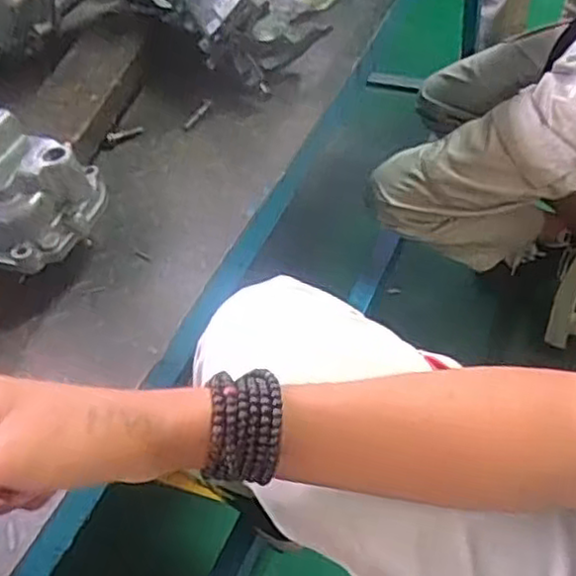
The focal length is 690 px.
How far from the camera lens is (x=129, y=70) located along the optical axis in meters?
0.823

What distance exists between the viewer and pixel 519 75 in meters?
1.202

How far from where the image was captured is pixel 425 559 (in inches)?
17.44

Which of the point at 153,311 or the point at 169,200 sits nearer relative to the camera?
the point at 153,311

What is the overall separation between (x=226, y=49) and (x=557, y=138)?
48.9cm

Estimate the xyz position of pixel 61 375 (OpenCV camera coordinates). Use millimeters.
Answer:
(-183, 74, 588)

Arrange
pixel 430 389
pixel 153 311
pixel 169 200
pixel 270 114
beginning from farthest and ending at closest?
1. pixel 270 114
2. pixel 169 200
3. pixel 153 311
4. pixel 430 389

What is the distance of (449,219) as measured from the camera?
111.9cm

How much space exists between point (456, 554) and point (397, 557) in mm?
42

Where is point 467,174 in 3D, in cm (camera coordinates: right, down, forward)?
(27.8, -17.1, 104.8)

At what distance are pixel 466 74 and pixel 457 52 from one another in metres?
0.385

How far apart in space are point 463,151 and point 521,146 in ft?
0.281

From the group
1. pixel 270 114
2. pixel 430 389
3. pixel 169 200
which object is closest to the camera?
pixel 430 389

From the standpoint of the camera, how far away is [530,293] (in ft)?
4.819

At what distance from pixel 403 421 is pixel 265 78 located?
1.855 ft

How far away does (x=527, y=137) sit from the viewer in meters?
0.991

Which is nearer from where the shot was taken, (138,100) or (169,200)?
(169,200)

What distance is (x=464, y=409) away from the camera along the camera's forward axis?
0.388 metres

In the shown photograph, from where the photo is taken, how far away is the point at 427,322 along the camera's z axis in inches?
59.23

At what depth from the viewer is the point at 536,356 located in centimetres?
147.8

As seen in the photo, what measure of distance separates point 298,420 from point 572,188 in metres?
0.791

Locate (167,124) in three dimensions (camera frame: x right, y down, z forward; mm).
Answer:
(-131, -182, 808)
